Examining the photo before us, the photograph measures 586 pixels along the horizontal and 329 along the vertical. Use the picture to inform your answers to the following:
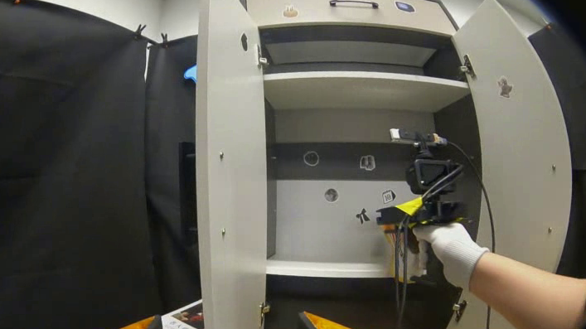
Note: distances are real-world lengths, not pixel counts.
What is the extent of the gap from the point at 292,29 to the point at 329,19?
8.8 cm

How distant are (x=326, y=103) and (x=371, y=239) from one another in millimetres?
441

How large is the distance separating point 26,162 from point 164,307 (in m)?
0.887

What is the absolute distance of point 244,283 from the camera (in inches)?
12.73

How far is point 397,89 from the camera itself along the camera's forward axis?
55.1cm

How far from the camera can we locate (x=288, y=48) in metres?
0.629

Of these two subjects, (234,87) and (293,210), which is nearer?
(234,87)

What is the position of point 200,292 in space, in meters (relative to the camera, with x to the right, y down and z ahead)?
(-0.358, 0.579, 0.897)

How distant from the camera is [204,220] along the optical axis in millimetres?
232

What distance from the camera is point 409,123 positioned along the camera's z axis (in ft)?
2.400

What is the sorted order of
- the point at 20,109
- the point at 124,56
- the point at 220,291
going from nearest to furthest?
1. the point at 220,291
2. the point at 20,109
3. the point at 124,56

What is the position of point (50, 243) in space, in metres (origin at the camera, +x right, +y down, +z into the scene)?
(-0.683, 0.230, 0.484)

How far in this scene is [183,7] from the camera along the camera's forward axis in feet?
3.685

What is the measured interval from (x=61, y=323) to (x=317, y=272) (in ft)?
2.614

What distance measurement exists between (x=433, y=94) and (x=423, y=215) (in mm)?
371

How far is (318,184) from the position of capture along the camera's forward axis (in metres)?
0.734

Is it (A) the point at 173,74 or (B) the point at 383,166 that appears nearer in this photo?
(B) the point at 383,166

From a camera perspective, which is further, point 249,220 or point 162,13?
point 162,13

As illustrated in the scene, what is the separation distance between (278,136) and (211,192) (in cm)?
53.2

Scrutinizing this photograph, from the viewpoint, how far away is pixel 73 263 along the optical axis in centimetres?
54.3

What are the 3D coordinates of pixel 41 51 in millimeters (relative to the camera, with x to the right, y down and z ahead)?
(-726, -465, 468)

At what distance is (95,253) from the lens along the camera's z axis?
636 mm

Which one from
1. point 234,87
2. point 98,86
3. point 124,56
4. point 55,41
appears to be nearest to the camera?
point 234,87
